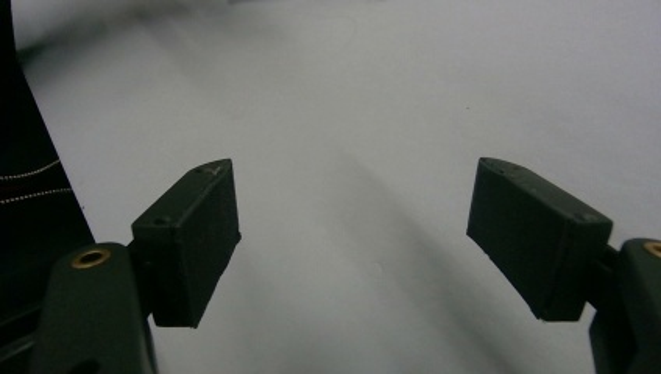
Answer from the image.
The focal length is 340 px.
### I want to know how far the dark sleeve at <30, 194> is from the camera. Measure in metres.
0.232 metres

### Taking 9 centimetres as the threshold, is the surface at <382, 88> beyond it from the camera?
yes

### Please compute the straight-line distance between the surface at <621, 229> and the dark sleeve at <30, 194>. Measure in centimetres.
33.1 centimetres

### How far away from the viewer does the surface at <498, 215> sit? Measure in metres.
0.088 metres

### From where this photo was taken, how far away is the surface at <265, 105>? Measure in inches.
7.9 inches

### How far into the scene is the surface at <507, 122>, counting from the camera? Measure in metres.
0.155 metres

